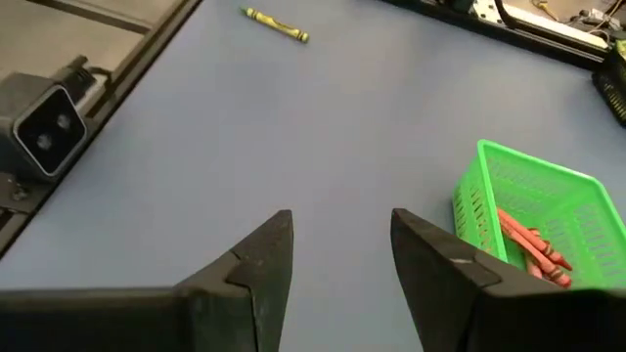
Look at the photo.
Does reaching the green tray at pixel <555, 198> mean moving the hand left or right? right
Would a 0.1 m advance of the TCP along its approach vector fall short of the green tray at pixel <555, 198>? yes
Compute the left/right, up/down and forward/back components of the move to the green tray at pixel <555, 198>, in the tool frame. right: 0.198 m, then down: 0.059 m, then forward: 0.152 m
